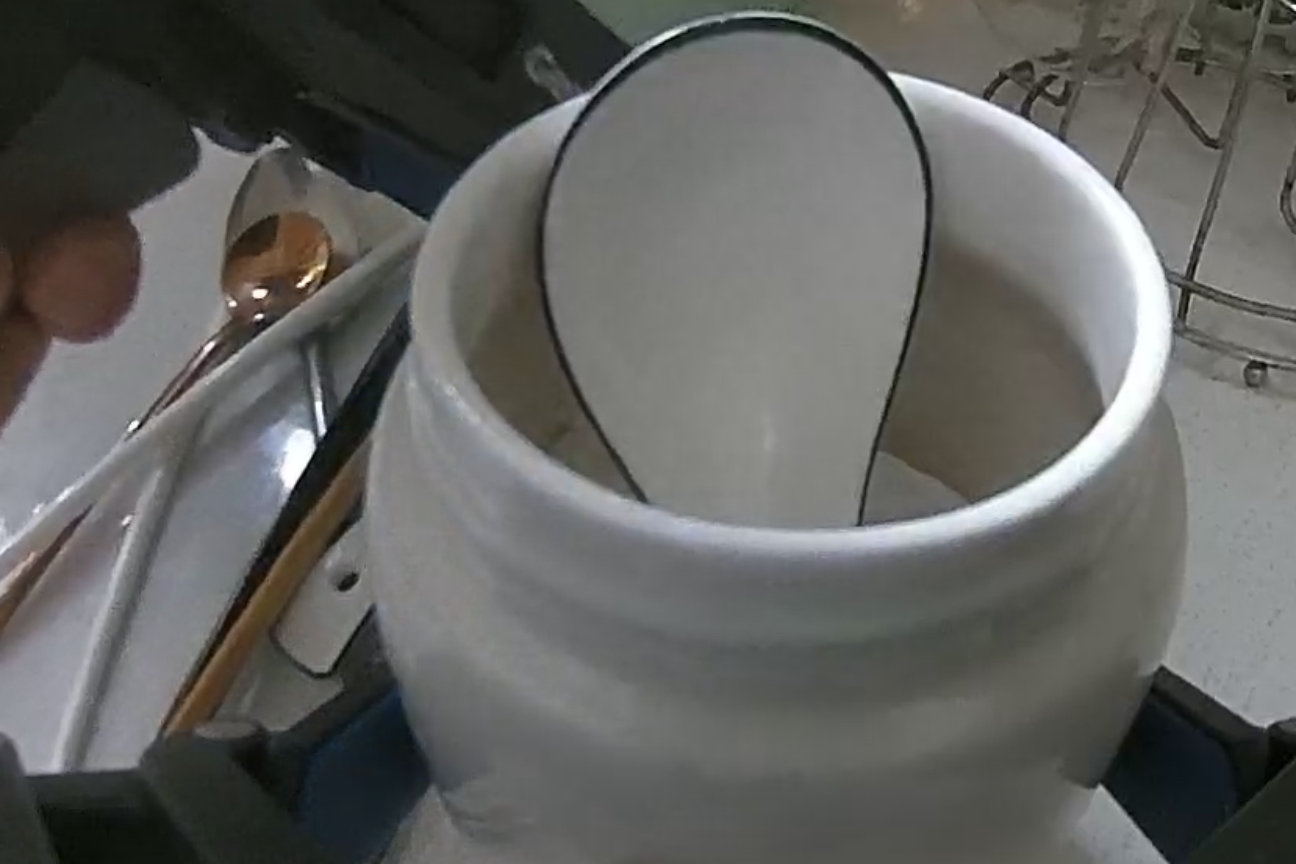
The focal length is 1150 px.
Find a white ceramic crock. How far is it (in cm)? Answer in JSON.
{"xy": [848, 735], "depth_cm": 7.9}
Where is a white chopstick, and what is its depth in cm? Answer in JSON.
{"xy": [310, 319], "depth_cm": 26.1}
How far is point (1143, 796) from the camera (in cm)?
10.6
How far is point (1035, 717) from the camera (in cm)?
8.4
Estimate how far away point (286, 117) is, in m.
0.149
